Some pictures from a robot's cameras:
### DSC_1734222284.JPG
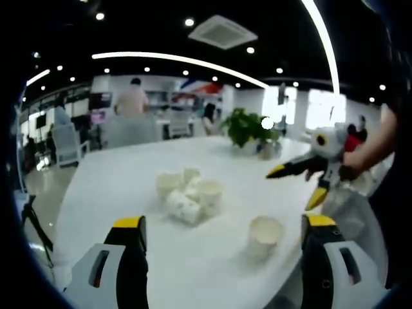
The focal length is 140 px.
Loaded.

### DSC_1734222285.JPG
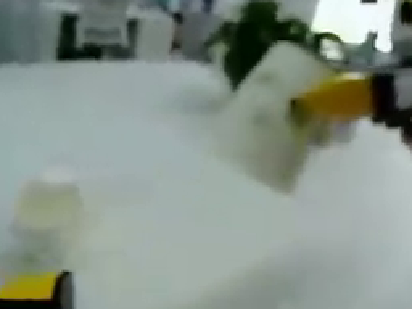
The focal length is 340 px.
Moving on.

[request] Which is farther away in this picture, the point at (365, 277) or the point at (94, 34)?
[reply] point at (94, 34)
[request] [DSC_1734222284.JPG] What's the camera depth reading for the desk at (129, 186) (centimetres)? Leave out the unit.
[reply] 42.8
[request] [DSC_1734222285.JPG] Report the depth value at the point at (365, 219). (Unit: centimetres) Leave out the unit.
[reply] 53.6
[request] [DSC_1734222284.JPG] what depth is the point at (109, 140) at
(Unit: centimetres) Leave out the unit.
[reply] 81.5
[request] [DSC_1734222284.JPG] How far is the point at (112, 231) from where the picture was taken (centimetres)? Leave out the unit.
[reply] 6.4
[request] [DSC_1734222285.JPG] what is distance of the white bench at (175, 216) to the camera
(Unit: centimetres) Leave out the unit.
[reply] 47.0
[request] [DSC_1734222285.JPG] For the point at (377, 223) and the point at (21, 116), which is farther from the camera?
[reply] point at (21, 116)
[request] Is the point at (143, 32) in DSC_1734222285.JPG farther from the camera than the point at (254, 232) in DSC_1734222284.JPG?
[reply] yes
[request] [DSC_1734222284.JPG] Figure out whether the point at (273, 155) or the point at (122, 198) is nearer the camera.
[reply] point at (122, 198)
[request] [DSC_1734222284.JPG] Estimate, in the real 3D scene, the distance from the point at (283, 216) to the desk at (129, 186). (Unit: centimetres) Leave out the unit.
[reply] 53.7
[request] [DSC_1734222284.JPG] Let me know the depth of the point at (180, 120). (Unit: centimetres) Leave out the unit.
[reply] 297.5
